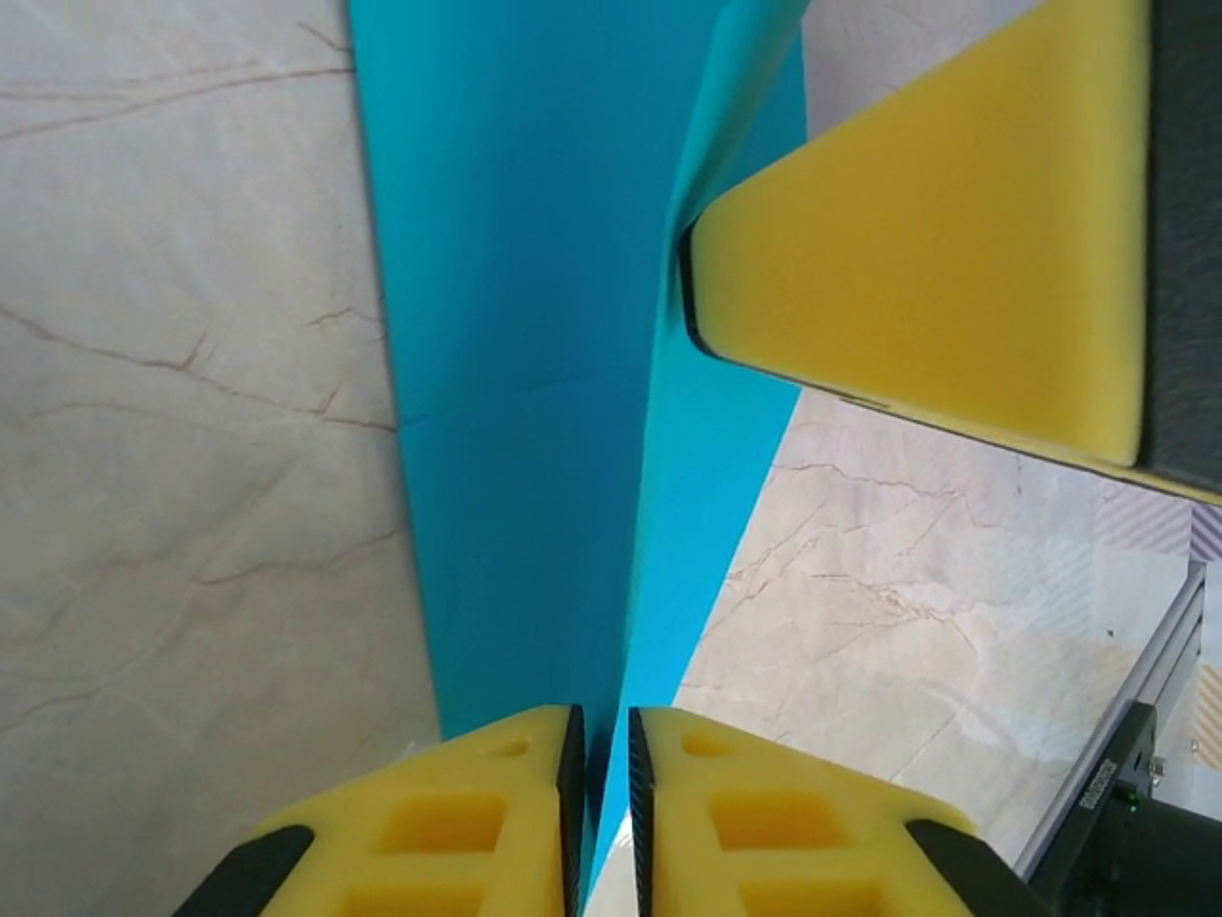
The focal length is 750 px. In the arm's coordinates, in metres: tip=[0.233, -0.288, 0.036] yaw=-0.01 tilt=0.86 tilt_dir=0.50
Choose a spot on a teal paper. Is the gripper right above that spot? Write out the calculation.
Teal paper: at (548, 138)
Spot straight below the gripper: (599, 741)
Gap right in the picture ~ -0.002 m
Gap up in the picture ~ 0.074 m
Picture right, in the arm's axes = (cos(yaw), sin(yaw)) = (cos(-0.01), sin(-0.01)) = (1.000, -0.010)
Picture up, in the arm's axes = (-sin(yaw), cos(yaw)) = (0.010, 1.000)
Move = gap right * picture right + gap up * picture up = -0.002 * (1.000, -0.010) + 0.074 * (0.010, 1.000) = (-0.001, 0.074) m
Goal = tip + move = (0.233, -0.288) + (-0.001, 0.074) = (0.232, -0.214) m
Length of the move = sqrt((-0.001)**2 + 0.074**2) = 0.074 m
Lined up (within 0.02 m)? 0.074 >= 0.02, so no
